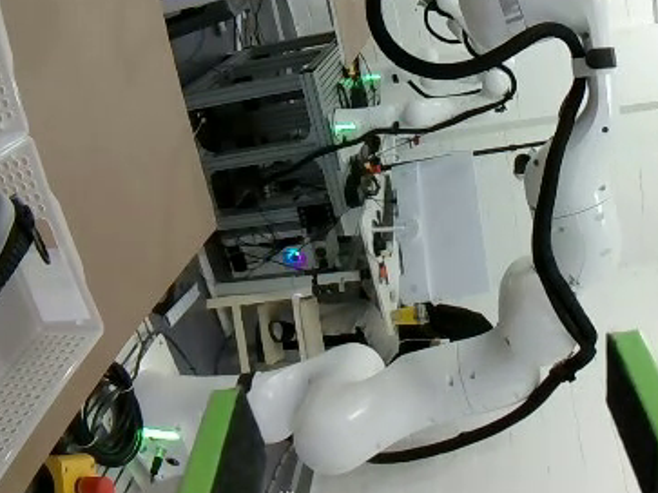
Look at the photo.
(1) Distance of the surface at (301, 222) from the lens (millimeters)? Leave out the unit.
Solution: 2861
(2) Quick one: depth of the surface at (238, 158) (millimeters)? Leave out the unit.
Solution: 2664
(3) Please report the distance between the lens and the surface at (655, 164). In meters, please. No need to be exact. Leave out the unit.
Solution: 3.90
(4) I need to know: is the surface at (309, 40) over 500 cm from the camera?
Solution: No
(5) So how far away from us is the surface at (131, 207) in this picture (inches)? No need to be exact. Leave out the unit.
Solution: 34
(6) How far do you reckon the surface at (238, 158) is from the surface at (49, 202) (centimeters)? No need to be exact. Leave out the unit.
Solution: 210
